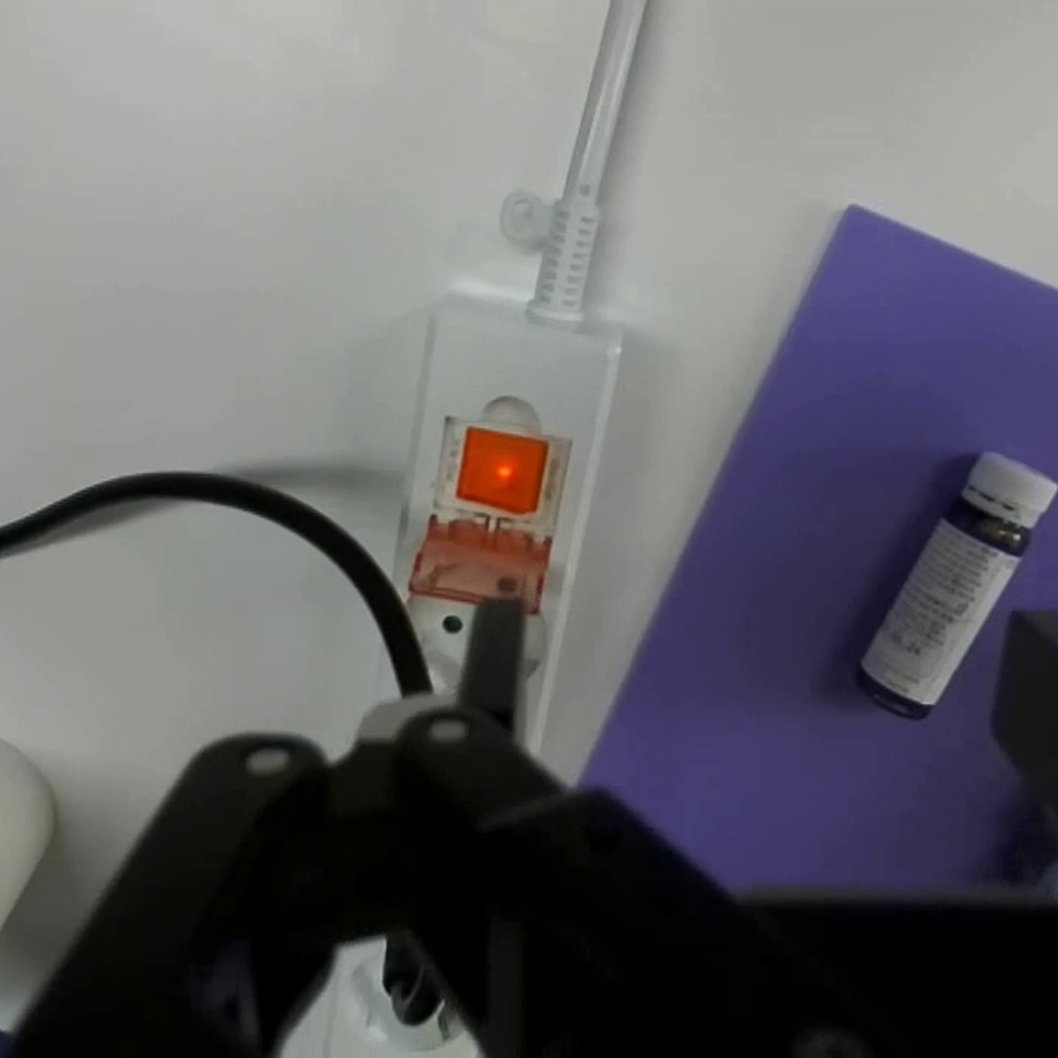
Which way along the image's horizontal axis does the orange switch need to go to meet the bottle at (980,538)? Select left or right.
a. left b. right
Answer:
b
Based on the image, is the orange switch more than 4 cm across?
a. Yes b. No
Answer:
b
